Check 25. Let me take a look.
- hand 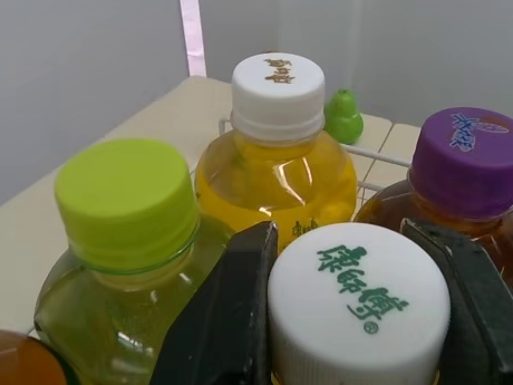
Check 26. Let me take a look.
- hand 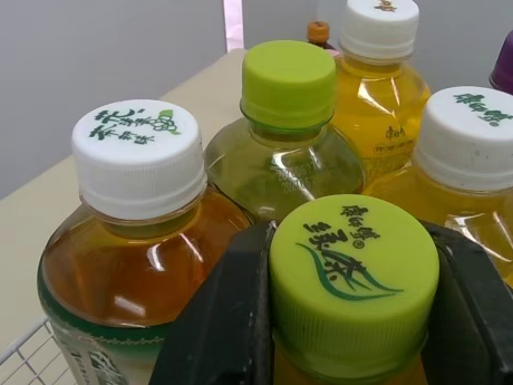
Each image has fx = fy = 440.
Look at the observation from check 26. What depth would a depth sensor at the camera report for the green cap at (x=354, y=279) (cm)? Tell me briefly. Estimated at 7.4 cm.
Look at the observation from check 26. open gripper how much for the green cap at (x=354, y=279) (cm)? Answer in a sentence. My estimate is 2.7 cm.
